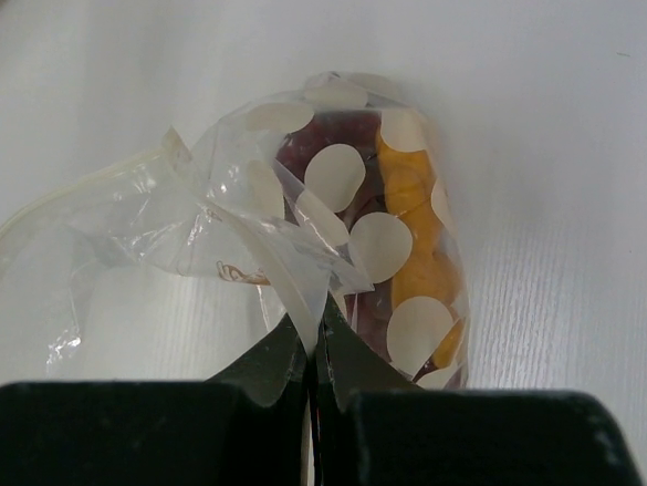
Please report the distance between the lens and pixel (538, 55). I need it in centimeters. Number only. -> 25.4
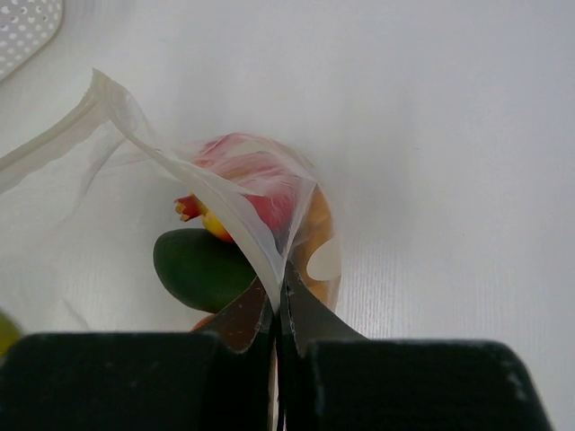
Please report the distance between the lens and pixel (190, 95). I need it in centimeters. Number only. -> 35.4
